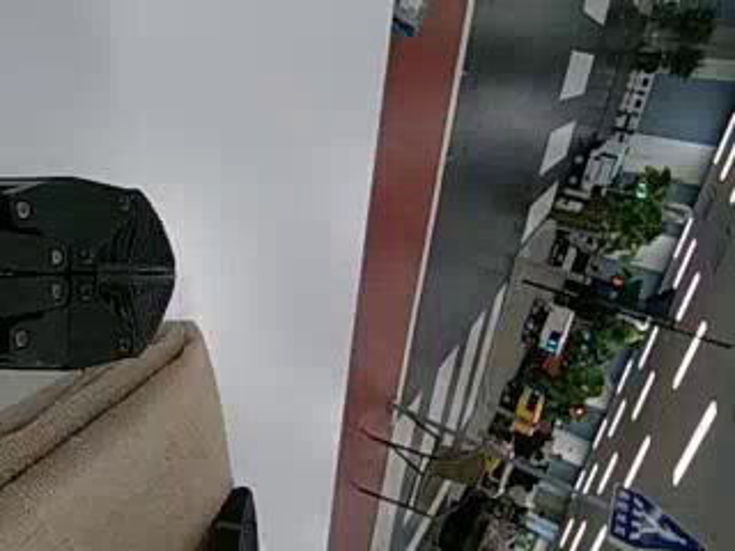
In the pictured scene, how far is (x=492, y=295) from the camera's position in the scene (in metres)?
5.857

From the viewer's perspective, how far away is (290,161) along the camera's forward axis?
38.9 centimetres

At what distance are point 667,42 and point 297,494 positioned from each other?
13986 millimetres

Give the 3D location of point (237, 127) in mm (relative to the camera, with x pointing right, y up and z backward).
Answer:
(-87, 99, -326)

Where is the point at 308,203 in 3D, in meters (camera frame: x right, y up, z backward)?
(-0.051, 0.063, -0.431)

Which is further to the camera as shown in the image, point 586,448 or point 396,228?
point 586,448

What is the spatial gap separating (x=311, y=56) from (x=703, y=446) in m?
6.841

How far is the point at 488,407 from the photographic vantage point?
25.487ft

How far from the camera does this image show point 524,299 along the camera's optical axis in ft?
25.328

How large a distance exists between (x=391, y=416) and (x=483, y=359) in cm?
272.9

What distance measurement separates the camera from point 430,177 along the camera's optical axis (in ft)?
10.497

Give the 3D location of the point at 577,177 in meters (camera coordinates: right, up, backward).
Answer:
(3.493, 1.632, -8.462)

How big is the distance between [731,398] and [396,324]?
4285 mm

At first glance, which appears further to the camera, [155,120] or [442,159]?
[442,159]

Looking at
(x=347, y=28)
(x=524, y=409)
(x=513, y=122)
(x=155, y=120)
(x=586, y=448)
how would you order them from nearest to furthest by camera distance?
(x=155, y=120)
(x=347, y=28)
(x=513, y=122)
(x=524, y=409)
(x=586, y=448)

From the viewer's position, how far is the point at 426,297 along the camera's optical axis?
146.79 inches

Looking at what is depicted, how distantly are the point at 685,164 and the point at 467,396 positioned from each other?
26.869ft

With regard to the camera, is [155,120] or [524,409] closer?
[155,120]

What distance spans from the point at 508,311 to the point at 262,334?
676.4 cm

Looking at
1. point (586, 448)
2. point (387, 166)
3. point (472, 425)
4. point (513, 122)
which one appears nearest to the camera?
point (387, 166)

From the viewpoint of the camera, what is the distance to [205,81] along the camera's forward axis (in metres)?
0.290

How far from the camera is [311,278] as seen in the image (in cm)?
47.5

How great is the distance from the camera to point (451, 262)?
13.232 ft
